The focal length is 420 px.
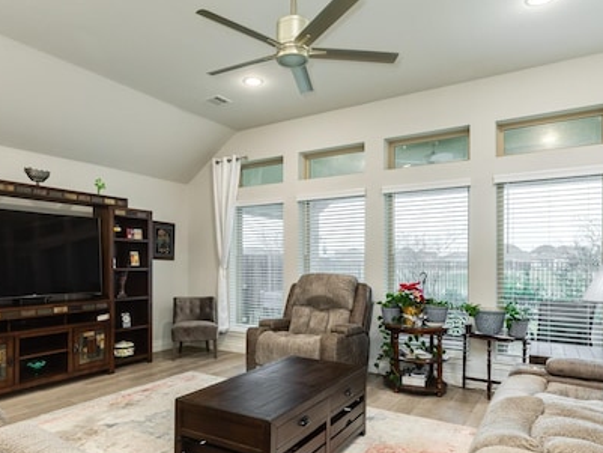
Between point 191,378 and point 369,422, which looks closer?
point 369,422

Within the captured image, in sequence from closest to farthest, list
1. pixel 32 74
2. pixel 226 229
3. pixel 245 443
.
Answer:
pixel 245 443
pixel 32 74
pixel 226 229

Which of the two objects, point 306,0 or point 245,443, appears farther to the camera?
point 306,0

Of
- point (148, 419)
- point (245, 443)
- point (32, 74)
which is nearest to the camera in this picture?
point (245, 443)

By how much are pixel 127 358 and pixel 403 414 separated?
3127 millimetres

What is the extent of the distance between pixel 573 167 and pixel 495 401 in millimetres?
2606

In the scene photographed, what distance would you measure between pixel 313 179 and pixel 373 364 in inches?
90.0

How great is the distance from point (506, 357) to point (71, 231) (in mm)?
4572

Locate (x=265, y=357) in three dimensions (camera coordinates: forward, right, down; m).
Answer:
(3.99, -0.36, 1.28)

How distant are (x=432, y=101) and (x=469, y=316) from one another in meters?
2.23

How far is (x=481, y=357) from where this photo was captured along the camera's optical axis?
417 centimetres

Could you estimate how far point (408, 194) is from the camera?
4.74 meters

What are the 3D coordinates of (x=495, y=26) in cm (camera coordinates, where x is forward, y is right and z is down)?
(345, 145, -149)

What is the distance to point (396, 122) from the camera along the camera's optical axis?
15.7 feet

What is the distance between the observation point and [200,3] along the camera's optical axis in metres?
3.06

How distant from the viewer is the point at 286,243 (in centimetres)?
533

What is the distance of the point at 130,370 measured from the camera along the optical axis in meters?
4.46

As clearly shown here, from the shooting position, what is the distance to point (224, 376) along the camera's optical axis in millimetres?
4289

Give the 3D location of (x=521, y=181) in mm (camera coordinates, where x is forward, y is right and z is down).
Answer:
(4141, 2038, -399)

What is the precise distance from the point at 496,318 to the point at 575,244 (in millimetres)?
975

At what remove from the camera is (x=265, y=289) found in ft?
18.4

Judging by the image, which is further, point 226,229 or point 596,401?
point 226,229

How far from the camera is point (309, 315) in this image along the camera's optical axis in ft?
14.6
